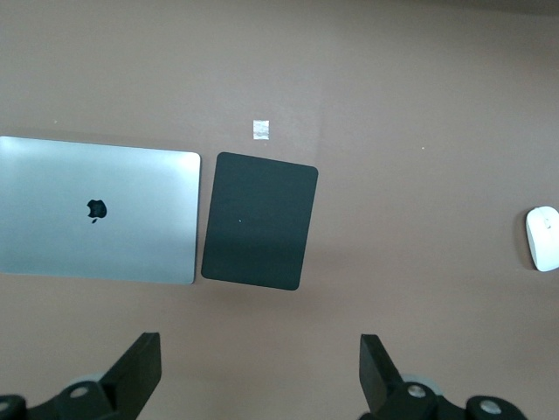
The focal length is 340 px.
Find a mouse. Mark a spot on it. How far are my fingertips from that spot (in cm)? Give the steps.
Where the fingertips would meet: at (260, 342), depth ≈ 16.4 cm
Mouse: at (542, 219), depth ≈ 56.5 cm
Ahead = object depth − fingertip depth = 56.5 − 16.4 = 40.1 cm
Right of the fingertips ≈ 44.9 cm
Down from the fingertips ≈ -5.3 cm
Total distance = √(ahead² + right² + down²) = √(40.1² + 44.9² + (-5.3)²) = 60.4 cm
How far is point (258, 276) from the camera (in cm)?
56.1
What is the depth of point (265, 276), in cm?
56.2
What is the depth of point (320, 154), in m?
0.545
